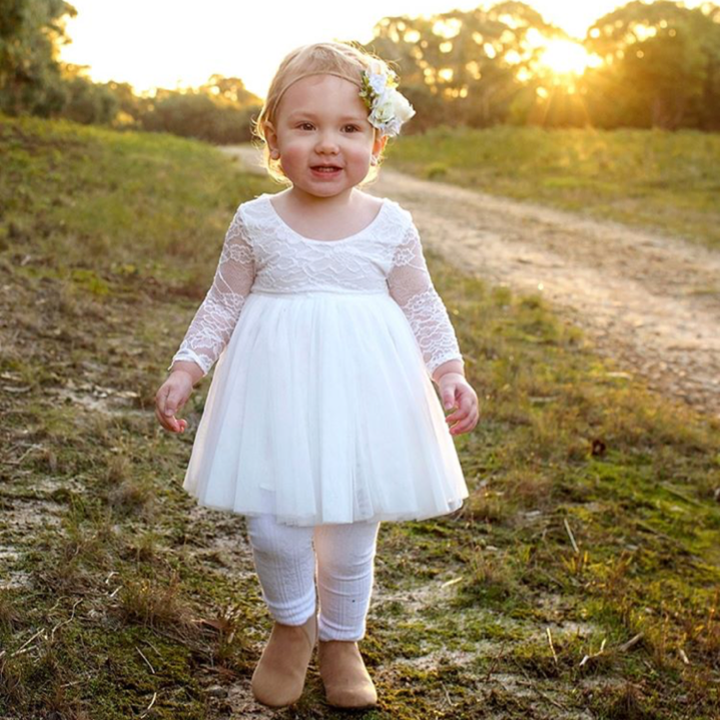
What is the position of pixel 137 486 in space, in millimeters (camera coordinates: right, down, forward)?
(-681, 386, 2848)

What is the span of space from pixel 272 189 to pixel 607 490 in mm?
8525

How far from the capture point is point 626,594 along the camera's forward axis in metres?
2.65

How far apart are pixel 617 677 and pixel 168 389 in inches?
50.9

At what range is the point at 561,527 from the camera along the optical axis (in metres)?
3.07

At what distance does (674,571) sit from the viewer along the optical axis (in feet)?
9.42

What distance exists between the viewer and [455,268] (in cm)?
764

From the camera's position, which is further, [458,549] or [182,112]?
[182,112]

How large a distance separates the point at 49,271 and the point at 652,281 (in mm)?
4810

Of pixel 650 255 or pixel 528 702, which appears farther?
pixel 650 255

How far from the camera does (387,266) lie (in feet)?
7.06

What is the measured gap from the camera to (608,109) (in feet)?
85.1

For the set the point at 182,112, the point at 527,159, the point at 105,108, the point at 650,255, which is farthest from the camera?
the point at 182,112

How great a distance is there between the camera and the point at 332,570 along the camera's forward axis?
213 centimetres

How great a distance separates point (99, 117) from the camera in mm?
30078

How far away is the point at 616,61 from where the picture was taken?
26.1 m

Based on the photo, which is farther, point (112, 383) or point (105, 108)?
point (105, 108)

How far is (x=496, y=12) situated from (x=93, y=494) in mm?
34151

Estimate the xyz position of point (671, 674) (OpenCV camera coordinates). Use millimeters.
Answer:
(769, 777, 2297)

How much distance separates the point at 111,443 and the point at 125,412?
430mm

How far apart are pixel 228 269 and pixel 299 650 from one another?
89 cm

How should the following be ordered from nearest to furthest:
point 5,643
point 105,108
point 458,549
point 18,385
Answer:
1. point 5,643
2. point 458,549
3. point 18,385
4. point 105,108

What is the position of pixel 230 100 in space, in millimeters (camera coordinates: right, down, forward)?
(-5757, -11559, 41438)
